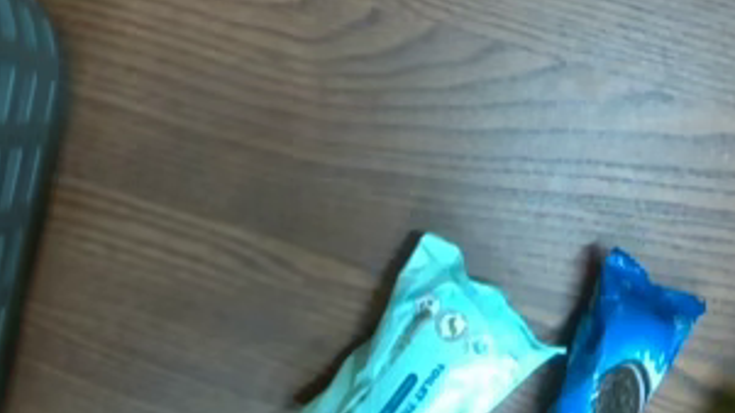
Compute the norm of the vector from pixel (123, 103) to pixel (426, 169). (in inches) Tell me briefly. 6.0 inches or so.
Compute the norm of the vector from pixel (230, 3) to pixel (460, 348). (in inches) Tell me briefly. 7.8 inches or so.
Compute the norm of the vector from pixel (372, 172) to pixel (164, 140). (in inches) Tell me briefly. 4.1 inches or so.
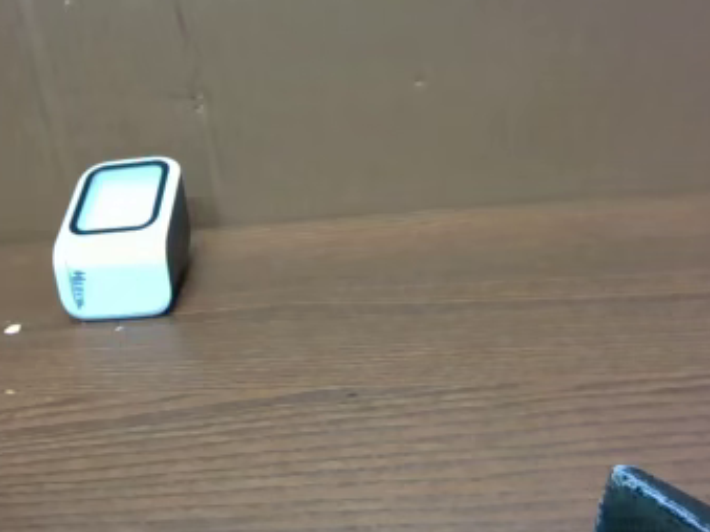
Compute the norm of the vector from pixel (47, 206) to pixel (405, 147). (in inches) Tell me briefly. 13.9 inches or so.
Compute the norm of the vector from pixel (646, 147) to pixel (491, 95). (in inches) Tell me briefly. 5.4 inches or so.
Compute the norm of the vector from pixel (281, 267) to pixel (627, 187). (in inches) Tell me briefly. 12.0 inches or so.
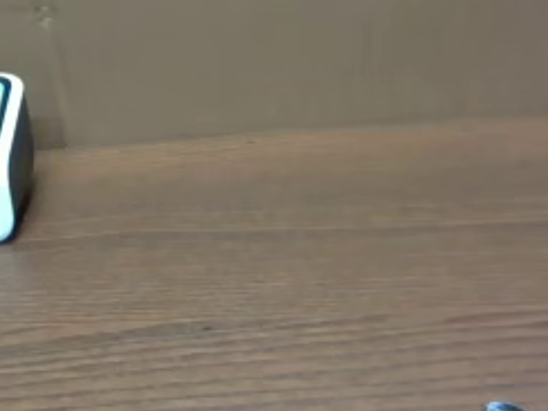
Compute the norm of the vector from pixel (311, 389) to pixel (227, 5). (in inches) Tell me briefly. 13.2 inches or so.
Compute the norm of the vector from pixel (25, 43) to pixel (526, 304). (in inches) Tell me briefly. 16.5 inches or so.
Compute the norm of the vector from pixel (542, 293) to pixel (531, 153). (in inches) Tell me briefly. 6.7 inches or so.
